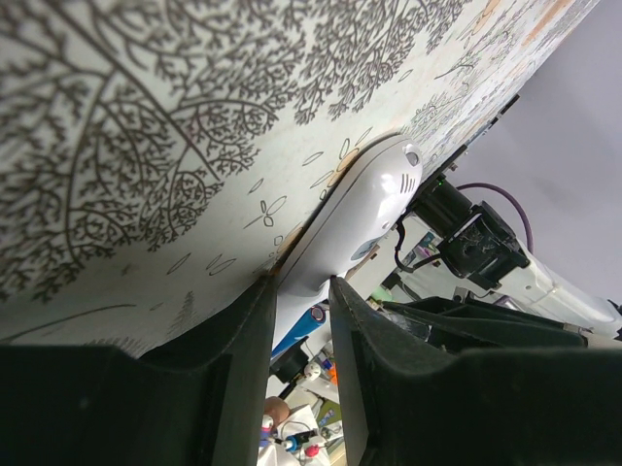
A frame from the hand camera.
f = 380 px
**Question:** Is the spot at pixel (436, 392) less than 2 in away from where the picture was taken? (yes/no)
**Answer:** yes

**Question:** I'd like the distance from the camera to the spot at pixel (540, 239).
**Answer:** 73.7 cm.

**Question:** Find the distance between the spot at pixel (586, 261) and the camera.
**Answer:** About 69.9 cm.

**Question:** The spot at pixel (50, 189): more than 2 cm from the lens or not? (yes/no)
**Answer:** yes

